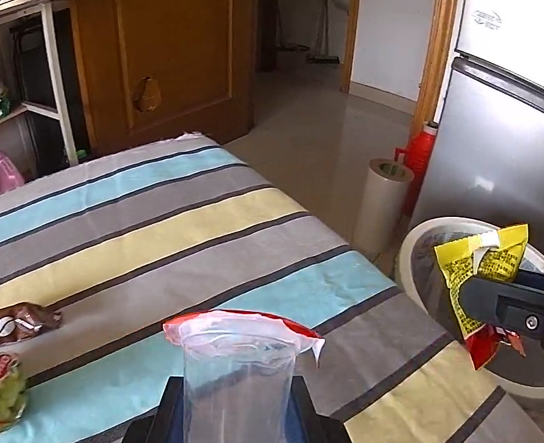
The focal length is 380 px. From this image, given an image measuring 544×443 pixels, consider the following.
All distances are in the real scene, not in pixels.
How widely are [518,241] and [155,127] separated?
1.29 metres

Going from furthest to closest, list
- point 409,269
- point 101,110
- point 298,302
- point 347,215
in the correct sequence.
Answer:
point 347,215 > point 101,110 > point 409,269 > point 298,302

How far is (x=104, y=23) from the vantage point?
932 millimetres

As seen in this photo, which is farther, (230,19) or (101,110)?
(230,19)

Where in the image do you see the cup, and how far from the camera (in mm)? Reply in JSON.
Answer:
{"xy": [235, 401], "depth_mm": 102}

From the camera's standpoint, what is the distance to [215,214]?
0.31m

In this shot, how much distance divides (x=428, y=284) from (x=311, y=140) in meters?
1.39

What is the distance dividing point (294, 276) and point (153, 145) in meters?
0.25

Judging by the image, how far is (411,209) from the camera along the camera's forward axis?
42.67 inches

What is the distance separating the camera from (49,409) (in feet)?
0.51

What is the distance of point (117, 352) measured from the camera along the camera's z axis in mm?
193

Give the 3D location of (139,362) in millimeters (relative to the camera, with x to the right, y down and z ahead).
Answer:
(-74, 77, 189)

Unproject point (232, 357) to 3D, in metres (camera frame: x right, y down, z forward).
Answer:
(-0.011, 0.039, 0.103)

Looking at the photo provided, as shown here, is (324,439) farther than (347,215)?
No

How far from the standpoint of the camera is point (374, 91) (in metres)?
2.44

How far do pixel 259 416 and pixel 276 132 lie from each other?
176.6 centimetres

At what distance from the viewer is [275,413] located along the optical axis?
4.05 inches

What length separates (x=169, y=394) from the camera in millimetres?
96
